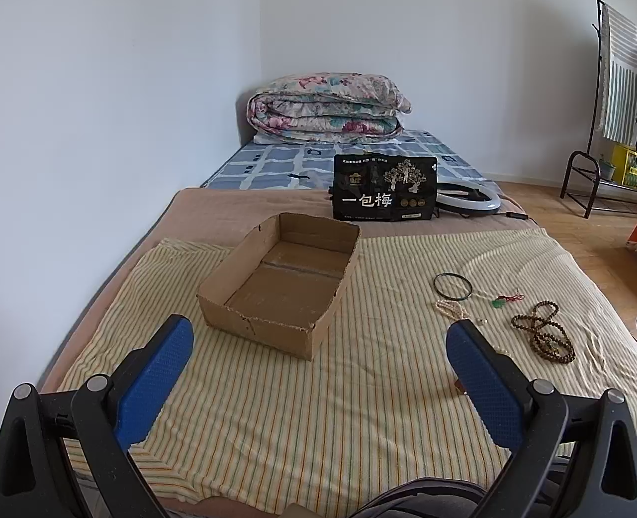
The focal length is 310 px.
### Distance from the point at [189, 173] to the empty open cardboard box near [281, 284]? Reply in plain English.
The empty open cardboard box near [281, 284] and the point at [189, 173] are 56.5 centimetres apart.

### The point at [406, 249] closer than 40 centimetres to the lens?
No.

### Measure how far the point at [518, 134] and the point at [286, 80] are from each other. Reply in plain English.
The Euclidean distance from the point at [518, 134] to the point at [286, 80] measures 161.9 centimetres.

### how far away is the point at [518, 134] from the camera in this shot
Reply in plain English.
The distance between the lens and the point at [518, 134] is 167.4 centimetres.

